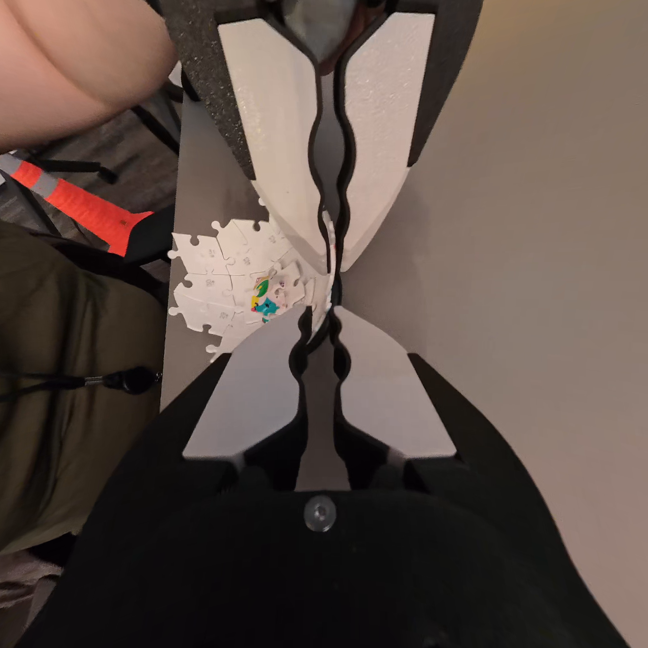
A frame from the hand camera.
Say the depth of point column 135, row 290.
15.4 inches
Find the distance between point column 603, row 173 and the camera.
5.4 inches
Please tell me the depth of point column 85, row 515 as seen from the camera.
12.3 inches
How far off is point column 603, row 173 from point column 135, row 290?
19.1 inches
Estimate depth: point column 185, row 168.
11.5 inches
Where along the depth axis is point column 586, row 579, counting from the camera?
4.0 inches
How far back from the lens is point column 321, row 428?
6.1 inches
